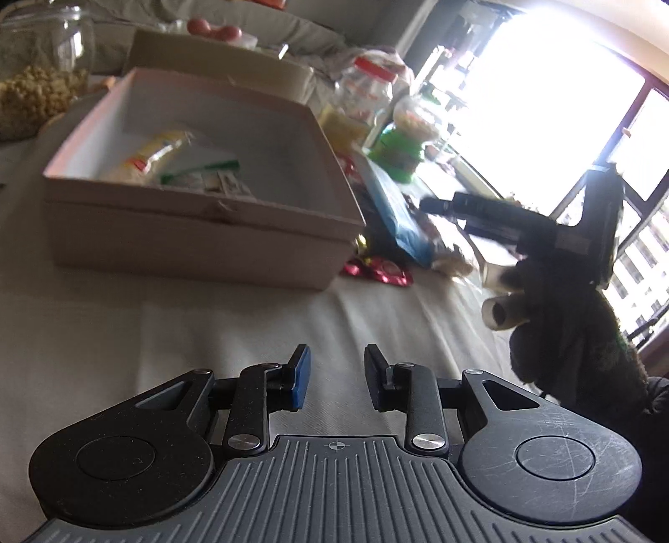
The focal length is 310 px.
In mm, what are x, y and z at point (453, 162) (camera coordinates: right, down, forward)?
(1302, -1252, 3107)

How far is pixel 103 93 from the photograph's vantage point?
0.272 m

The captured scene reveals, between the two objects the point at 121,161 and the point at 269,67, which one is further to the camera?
the point at 269,67

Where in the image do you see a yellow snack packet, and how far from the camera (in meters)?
(159,155), 0.212 meters

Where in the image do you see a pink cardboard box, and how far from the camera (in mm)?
[201,234], 158 mm

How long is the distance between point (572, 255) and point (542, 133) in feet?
9.779

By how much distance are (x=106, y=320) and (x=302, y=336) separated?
0.122m

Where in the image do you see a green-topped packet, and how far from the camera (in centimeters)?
(205, 171), 23.0 centimeters

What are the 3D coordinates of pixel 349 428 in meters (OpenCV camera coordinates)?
(0.008, 0.089, 0.166)

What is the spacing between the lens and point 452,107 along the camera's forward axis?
306.2 cm

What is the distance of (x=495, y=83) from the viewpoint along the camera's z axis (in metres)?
2.397

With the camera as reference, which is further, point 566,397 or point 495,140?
point 495,140

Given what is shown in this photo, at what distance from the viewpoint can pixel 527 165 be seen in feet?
7.962

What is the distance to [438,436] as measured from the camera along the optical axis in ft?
0.205

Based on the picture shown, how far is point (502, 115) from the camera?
8.156 feet

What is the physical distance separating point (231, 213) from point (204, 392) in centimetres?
10.2

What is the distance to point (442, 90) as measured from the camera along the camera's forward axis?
297.4cm

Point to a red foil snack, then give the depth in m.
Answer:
(376, 270), 0.271 m

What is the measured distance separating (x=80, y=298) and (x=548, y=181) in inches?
122.79

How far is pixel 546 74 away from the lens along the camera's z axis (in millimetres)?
1946

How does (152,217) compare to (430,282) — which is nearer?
(152,217)
